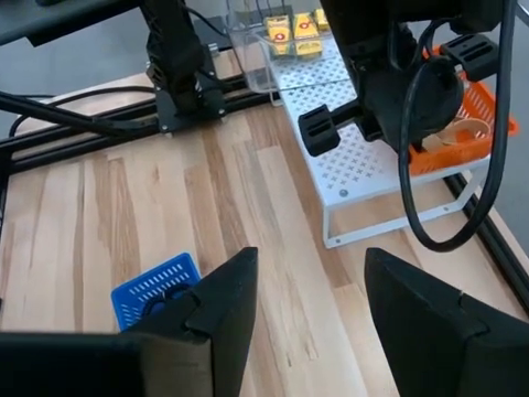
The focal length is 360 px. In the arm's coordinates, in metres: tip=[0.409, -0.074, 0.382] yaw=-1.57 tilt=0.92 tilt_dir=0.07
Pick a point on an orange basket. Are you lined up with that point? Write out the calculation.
Orange basket: pixel (470, 149)
Where the gripper would land, going straight down: (318, 384)
Offset right in the picture ≈ 0.174 m
Offset up in the picture ≈ 0.207 m
Picture right, in the arm's axes = (cos(yaw), sin(yaw)) = (cos(-1.57), sin(-1.57)) = (0.001, -1.000)
Picture up, in the arm's axes = (-sin(yaw), cos(yaw)) = (1.000, 0.001)
Move = offset right * picture right + offset up * picture up = 0.174 * (0.001, -1.000) + 0.207 * (1.000, 0.001) = (0.207, -0.174) m
New position = tip + move = (0.409, -0.074) + (0.207, -0.174) = (0.616, -0.248) m
Distance to move = sqrt(0.207^2 + (-0.174)^2) = 0.270 m
Lined up (within 0.02 m)? 0.270 >= 0.02, so no
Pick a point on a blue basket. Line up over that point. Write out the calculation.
Blue basket: pixel (175, 271)
Where the gripper would land, going straight down: (318, 384)
Offset right in the picture ≈ -0.189 m
Offset up in the picture ≈ 0.138 m
Picture right, in the arm's axes = (cos(yaw), sin(yaw)) = (cos(-1.57), sin(-1.57)) = (0.001, -1.000)
Picture up, in the arm's axes = (-sin(yaw), cos(yaw)) = (1.000, 0.001)
Move = offset right * picture right + offset up * picture up = -0.189 * (0.001, -1.000) + 0.138 * (1.000, 0.001) = (0.138, 0.189) m
New position = tip + move = (0.409, -0.074) + (0.138, 0.189) = (0.547, 0.115) m
Distance to move = sqrt(0.138^2 + 0.189^2) = 0.234 m
Lined up before moving (within 0.02 m)? 0.234 >= 0.02, so no
